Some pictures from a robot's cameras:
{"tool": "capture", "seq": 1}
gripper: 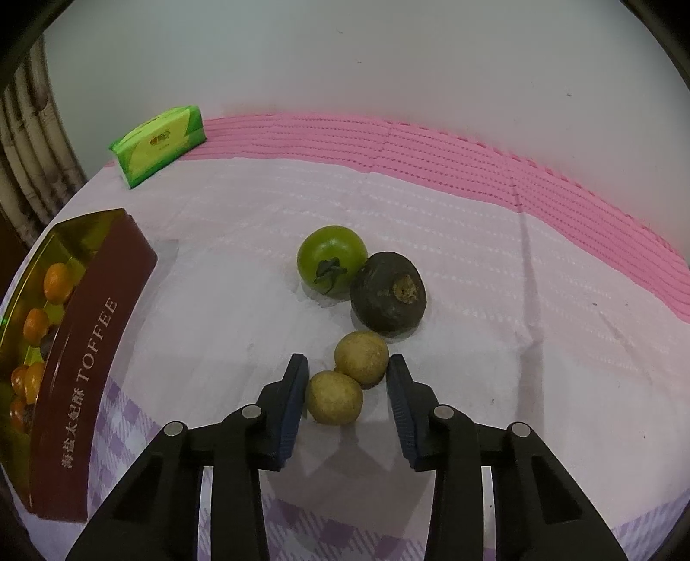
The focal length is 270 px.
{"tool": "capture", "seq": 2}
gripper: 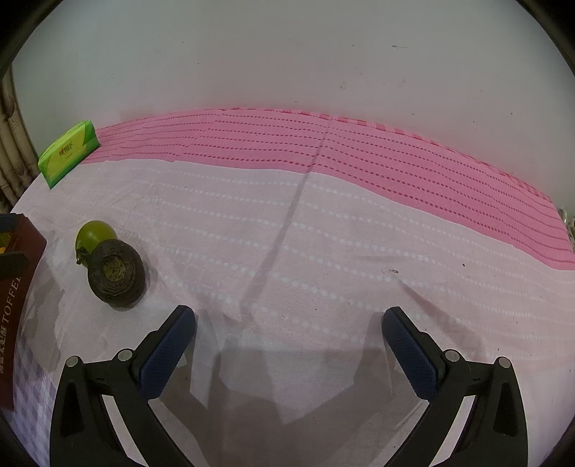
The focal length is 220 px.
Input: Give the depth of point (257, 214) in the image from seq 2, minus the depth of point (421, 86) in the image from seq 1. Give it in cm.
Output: -10.8
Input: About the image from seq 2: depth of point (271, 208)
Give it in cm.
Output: 16.0
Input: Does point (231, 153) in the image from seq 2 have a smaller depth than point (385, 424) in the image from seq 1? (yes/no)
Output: no
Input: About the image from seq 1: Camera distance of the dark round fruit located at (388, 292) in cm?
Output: 12.4
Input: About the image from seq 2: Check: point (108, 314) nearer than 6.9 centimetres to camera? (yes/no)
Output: no
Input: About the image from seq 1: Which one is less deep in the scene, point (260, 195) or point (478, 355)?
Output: point (478, 355)
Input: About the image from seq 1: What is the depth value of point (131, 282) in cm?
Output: 14.7
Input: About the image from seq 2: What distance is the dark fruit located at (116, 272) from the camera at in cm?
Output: 10.3
